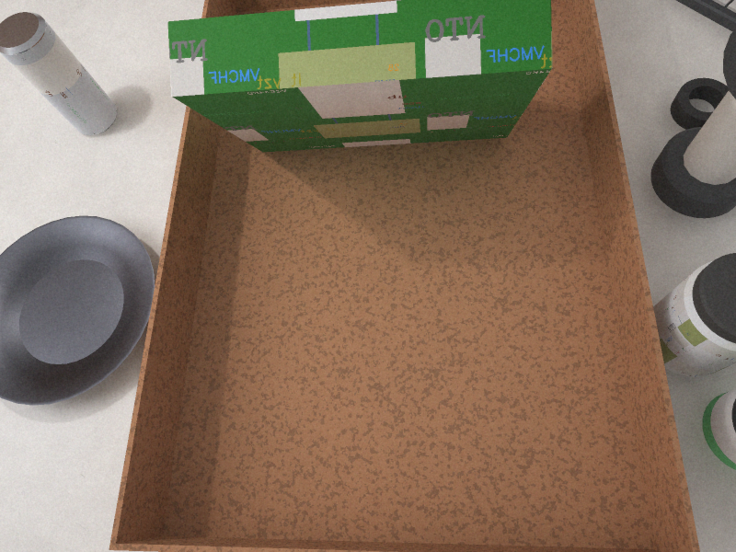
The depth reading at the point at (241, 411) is 484 mm.
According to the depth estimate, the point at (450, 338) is 486 mm from the camera.
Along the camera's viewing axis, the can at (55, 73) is 542 mm out.
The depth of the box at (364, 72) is 365 mm.
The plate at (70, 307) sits 544 mm from the camera.
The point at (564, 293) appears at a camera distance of 488 mm.
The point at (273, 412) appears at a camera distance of 480 mm.
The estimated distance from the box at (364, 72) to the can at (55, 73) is 365 mm.
